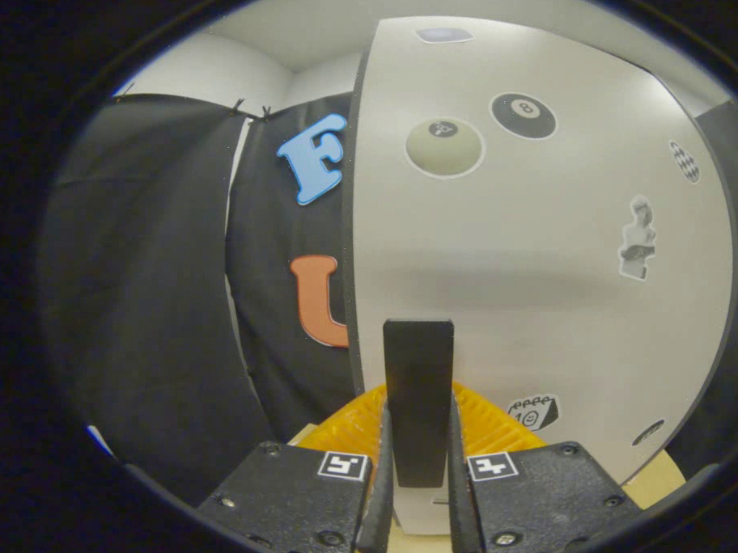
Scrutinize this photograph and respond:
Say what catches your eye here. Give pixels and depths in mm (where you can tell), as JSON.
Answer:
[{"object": "statue bust sticker", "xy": [638, 238], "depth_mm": 98}, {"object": "black cloth wall", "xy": [159, 312]}, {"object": "small cartoon sticker", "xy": [533, 411], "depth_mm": 122}, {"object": "pale ball sticker", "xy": [445, 147], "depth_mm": 130}, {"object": "black eight-ball sticker", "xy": [523, 116], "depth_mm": 115}, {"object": "shoe cabinet door", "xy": [540, 255], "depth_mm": 119}]

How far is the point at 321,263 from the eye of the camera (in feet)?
2.53

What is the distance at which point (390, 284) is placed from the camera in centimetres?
13.9

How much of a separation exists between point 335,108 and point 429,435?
3.411 ft

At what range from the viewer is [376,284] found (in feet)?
0.46

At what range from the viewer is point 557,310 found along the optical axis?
0.385 ft

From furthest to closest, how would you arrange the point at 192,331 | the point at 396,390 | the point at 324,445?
the point at 192,331 > the point at 396,390 > the point at 324,445

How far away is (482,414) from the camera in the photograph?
0.298ft

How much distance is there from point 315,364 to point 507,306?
30.17 inches

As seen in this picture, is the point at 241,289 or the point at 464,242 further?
the point at 241,289

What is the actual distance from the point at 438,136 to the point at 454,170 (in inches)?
1.13

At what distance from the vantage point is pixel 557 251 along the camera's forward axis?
0.12m

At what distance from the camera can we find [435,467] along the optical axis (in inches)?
4.28

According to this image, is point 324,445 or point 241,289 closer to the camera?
point 324,445

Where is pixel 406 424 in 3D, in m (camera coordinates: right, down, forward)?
(0.015, 0.082, 0.109)

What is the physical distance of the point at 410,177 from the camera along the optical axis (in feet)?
0.45

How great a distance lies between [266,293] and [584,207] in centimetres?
86.1

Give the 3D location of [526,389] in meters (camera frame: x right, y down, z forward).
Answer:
(0.091, 0.077, 0.124)
